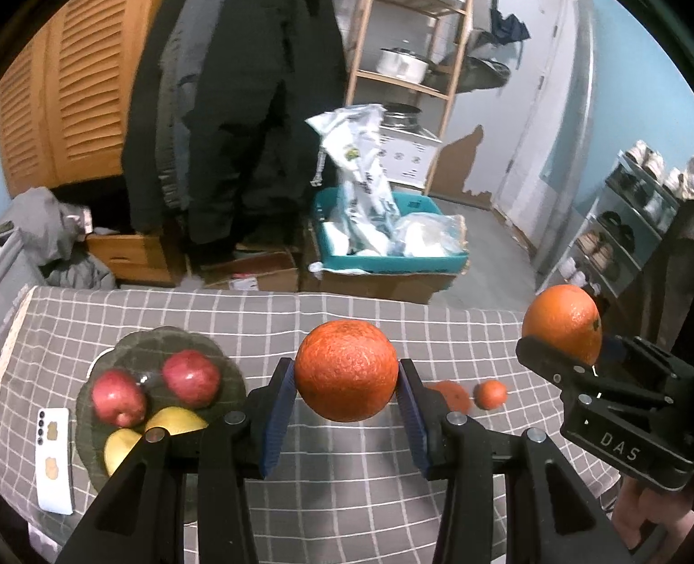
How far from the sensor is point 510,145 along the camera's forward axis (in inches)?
58.04

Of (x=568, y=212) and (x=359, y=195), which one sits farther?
(x=568, y=212)

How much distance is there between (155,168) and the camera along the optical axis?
0.456 m

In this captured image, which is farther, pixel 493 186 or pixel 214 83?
pixel 493 186

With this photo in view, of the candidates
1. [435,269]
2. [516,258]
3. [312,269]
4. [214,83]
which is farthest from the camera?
[516,258]

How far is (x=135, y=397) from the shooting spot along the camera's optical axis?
223 mm

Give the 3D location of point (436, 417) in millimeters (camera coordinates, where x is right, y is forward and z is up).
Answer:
(27, 73, -40)

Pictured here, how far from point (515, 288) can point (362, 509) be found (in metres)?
1.316

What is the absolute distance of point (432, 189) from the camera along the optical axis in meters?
1.714

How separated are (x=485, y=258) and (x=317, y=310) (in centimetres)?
124.9

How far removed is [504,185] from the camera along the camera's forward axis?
65.81 inches

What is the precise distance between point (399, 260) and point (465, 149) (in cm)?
139.0

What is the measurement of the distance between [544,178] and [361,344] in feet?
6.313

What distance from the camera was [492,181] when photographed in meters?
1.677

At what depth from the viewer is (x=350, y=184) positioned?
554mm

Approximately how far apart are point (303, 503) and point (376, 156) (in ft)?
2.246

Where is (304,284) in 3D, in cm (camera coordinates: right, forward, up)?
(-11.6, 75.6, -0.5)

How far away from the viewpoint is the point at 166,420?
0.693 ft

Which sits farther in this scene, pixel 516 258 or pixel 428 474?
pixel 516 258

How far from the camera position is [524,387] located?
0.382 metres

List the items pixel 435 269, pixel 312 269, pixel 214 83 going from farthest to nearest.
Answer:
pixel 435 269
pixel 312 269
pixel 214 83

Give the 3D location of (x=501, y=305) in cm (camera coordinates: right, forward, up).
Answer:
(68.9, 110.2, -10.1)

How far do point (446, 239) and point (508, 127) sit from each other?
56.86 inches
